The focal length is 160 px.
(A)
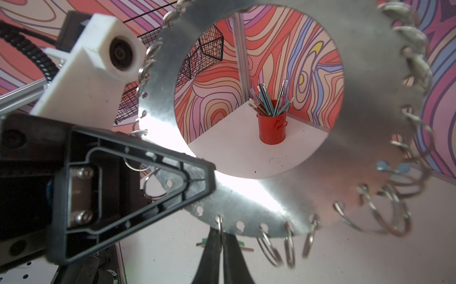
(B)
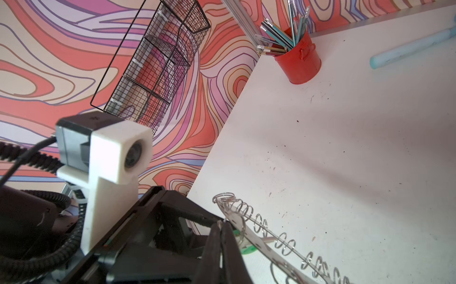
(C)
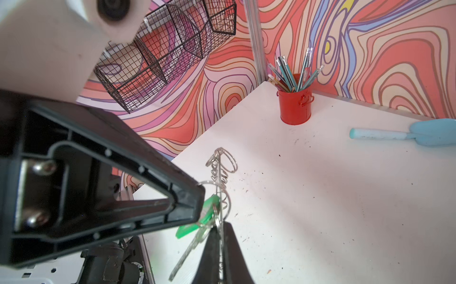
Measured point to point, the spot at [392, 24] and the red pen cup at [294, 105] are 9.9 inches apart.
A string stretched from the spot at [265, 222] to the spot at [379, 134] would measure 13.1 inches.
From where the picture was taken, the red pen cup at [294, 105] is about 18.3 inches away.
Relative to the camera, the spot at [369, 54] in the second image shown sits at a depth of 14.4 inches.
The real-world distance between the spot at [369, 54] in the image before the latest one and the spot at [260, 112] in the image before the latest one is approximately 11.4 inches.
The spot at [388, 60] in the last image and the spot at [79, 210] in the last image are 24.9 inches apart.
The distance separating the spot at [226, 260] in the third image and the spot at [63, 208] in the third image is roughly 3.0 inches.
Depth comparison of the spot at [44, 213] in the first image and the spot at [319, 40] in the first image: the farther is the spot at [319, 40] in the first image.
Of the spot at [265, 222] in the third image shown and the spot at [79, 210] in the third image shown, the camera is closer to the spot at [79, 210] in the third image shown.
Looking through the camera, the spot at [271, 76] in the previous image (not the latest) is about 22.8 inches away.
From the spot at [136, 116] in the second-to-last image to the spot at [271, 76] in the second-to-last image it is 19.3 inches.
